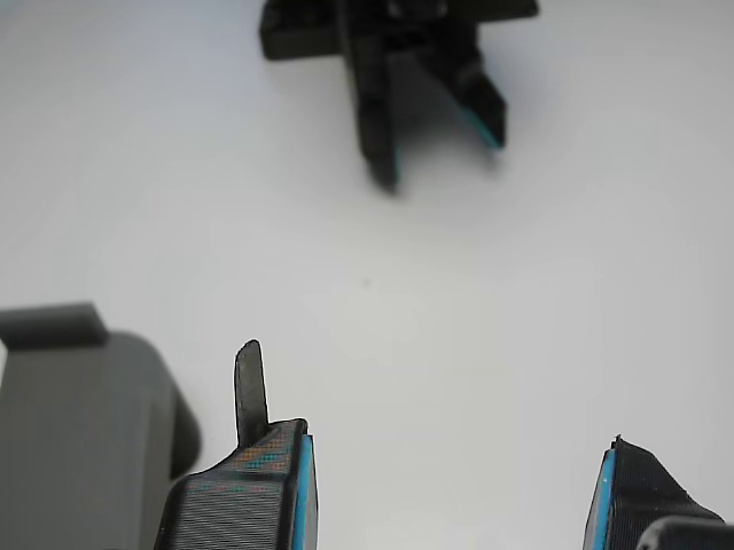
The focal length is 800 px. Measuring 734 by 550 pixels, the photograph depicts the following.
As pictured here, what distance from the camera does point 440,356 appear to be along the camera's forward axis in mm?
374

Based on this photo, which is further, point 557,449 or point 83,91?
point 83,91

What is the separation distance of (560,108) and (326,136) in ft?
0.48

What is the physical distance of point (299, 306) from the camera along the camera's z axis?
1.300ft

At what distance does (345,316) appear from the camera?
39.1 cm

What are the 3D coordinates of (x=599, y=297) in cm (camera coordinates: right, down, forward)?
(11.1, 0.2, 38.8)

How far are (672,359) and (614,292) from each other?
4.8cm

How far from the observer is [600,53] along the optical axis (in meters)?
0.51

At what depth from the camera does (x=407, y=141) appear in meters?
0.46

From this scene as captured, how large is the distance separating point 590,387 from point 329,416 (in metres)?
0.12

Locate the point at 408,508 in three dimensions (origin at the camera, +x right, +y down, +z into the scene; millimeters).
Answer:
(12, 92, 329)

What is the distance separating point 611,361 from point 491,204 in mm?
115

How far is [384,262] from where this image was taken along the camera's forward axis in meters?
0.41

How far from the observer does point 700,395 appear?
34.9cm

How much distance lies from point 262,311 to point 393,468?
10.9 centimetres

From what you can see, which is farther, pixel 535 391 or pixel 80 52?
pixel 80 52

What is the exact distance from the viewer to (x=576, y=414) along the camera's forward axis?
350 mm

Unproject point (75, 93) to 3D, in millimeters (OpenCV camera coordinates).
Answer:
(-228, -149, 531)

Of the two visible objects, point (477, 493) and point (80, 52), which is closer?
point (477, 493)

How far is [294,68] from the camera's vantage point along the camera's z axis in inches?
20.31

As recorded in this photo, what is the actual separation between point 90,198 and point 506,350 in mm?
269
